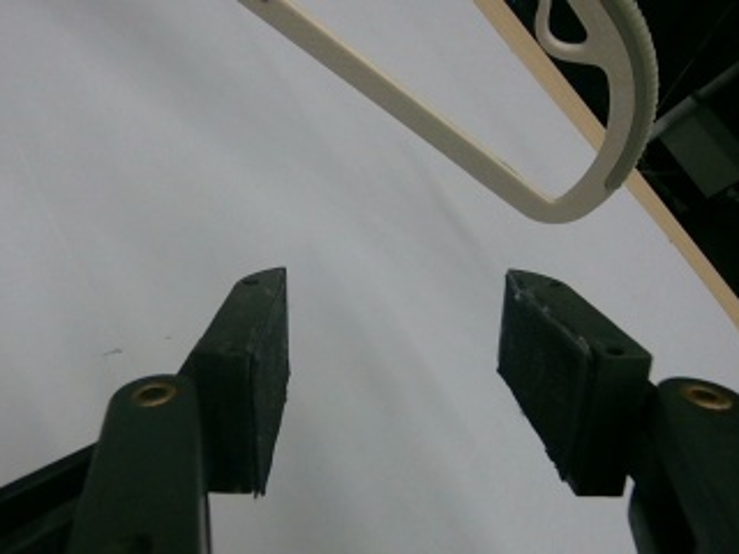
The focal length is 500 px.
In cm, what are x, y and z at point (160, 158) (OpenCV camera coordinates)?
(-9.0, -5.1, 21.3)

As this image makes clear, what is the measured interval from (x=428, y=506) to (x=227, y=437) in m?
0.14

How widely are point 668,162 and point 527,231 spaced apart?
136.5 cm

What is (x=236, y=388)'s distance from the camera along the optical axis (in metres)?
0.07

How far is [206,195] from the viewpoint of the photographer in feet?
0.71

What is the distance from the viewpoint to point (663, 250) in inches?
14.94

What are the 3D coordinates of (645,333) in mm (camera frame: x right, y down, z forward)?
(172, 35, 318)

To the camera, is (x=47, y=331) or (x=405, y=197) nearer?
(x=47, y=331)

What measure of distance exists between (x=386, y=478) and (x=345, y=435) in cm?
2.3

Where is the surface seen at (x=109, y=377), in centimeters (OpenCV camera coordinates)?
(-8.6, 3.3, 16.3)

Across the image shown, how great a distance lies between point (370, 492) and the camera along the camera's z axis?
187 mm

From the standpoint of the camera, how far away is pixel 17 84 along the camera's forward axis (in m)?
0.20

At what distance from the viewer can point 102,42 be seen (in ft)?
0.75

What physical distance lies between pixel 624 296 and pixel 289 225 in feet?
0.74

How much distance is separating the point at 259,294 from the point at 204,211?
13.5 cm

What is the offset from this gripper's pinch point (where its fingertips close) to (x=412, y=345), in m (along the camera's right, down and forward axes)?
(0.014, 0.024, 0.116)

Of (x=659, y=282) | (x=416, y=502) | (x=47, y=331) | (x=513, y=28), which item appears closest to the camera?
(x=47, y=331)

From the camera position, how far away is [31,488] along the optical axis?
0.06 meters

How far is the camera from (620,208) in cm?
37.9

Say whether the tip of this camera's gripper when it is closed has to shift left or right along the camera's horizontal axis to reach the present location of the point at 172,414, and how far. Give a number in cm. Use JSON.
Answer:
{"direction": "left", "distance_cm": 3.0}

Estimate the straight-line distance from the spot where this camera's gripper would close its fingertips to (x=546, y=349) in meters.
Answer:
0.04

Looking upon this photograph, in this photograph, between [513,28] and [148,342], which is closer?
[148,342]

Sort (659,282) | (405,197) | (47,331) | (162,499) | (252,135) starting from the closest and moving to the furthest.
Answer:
1. (162,499)
2. (47,331)
3. (252,135)
4. (405,197)
5. (659,282)

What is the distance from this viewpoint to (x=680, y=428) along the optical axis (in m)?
0.06

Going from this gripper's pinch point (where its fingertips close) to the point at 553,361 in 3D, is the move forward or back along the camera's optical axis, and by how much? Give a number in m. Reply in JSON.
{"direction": "back", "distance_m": 0.030}
